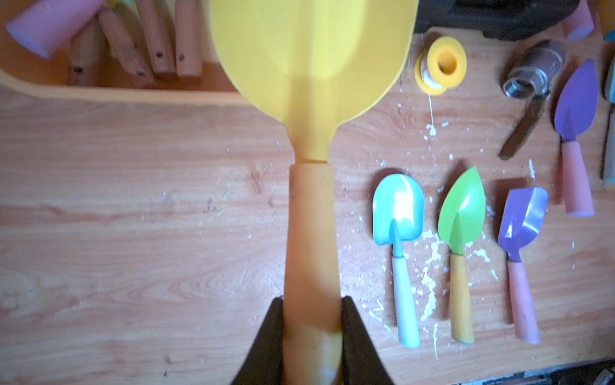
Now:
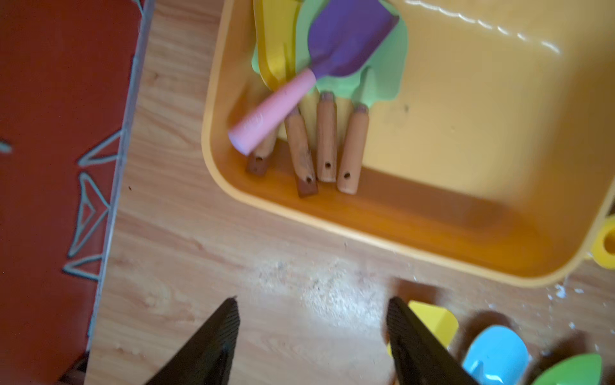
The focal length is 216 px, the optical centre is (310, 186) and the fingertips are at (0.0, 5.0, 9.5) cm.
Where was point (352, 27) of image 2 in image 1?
out of view
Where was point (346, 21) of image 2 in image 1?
out of view
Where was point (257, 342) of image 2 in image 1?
[165, 295]
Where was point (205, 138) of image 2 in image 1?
out of view
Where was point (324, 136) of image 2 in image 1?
[148, 28]
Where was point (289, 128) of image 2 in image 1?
[104, 27]
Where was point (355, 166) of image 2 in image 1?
[190, 47]
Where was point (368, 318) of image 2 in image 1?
[276, 219]
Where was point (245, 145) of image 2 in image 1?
[34, 38]
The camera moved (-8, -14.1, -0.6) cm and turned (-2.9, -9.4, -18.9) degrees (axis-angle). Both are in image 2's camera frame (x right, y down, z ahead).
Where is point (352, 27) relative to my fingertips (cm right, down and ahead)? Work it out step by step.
In image 1: out of view, so can't triangulate
Depth ≈ 21.8 cm
Right of the camera ≈ 4.2 cm
Down from the camera ≈ -15.0 cm
From the fingertips = (right, down, depth) - fingertips = (4.2, -15.0, 21.8) - (0.0, 5.0, 9.5) = (4.2, -20.0, 12.3) cm
If I closed now, would that point be between the fingertips? no
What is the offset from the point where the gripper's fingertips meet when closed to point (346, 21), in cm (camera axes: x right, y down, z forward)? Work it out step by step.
In image 1: out of view, so can't triangulate
Depth ≈ 21.8 cm
Right of the camera ≈ 3.6 cm
Down from the camera ≈ -15.6 cm
From the fingertips = (right, down, depth) - fingertips = (3.6, -15.6, 21.8) - (0.0, 5.0, 9.5) = (3.6, -20.6, 12.3) cm
If I closed now, would that point be between the fingertips? no
